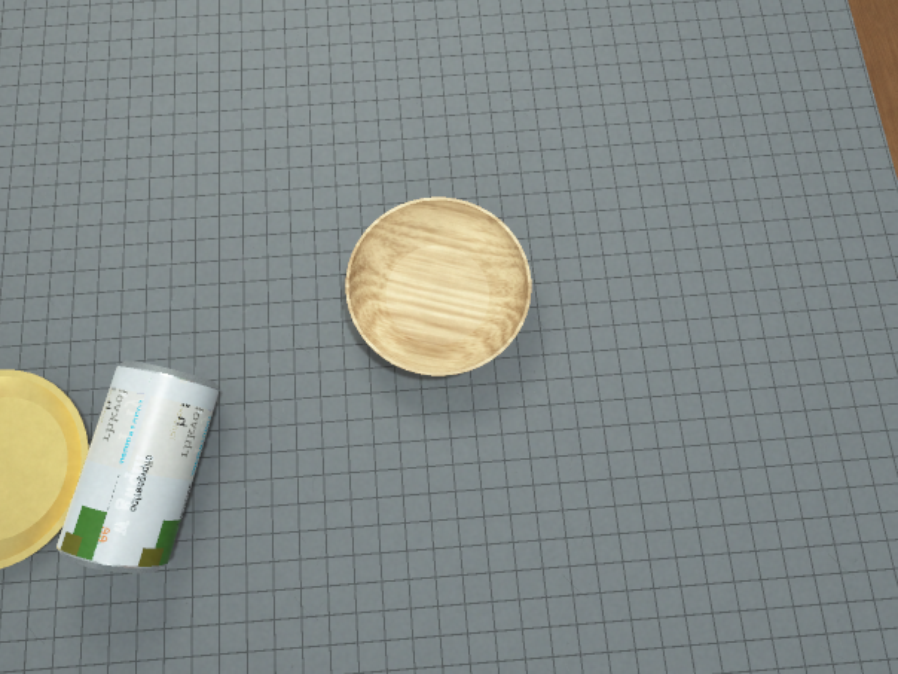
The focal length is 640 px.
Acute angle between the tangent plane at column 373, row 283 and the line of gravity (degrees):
56
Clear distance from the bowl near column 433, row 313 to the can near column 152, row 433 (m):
0.10
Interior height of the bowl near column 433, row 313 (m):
0.03
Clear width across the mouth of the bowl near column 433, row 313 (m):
0.12
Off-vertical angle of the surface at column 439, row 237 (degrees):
59
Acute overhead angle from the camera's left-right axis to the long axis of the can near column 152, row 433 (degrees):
78
